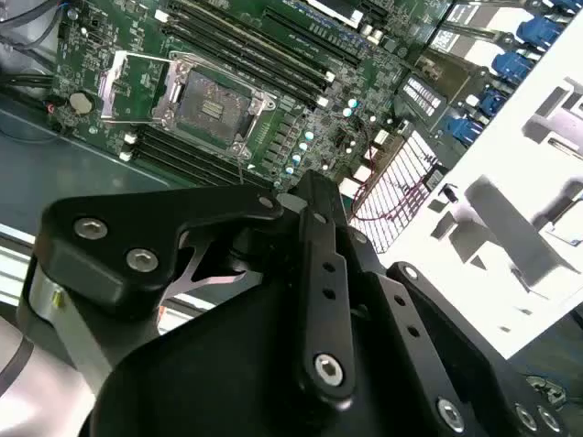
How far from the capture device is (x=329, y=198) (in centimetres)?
14.7

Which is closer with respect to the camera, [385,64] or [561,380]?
[385,64]

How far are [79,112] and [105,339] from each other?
0.341m

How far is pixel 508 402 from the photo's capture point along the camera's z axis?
0.264 ft

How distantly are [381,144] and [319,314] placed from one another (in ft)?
0.933

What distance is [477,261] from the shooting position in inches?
16.17

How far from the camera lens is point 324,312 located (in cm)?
7.9

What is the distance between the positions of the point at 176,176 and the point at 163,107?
0.073m

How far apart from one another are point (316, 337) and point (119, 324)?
0.040 metres

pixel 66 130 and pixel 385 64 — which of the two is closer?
pixel 385 64

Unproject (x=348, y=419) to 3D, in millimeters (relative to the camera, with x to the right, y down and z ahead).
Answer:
(10, 36, 66)

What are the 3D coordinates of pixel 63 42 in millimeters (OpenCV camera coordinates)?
(-201, -155, 314)

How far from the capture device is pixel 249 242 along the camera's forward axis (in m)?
0.109

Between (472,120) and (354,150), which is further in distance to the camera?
(354,150)

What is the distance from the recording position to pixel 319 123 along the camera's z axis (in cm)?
34.4

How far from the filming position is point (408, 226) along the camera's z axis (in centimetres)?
22.5

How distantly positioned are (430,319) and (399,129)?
245 mm

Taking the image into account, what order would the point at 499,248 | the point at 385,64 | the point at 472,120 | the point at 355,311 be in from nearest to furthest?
the point at 355,311 < the point at 472,120 < the point at 385,64 < the point at 499,248

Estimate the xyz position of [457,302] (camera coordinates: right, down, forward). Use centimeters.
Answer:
(22.3, 11.3, 48.6)

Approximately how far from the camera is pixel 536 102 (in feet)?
0.599

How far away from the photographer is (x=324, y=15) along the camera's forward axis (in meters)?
0.292

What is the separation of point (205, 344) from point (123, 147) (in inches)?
12.90

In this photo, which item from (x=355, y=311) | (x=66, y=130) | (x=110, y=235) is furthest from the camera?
(x=66, y=130)
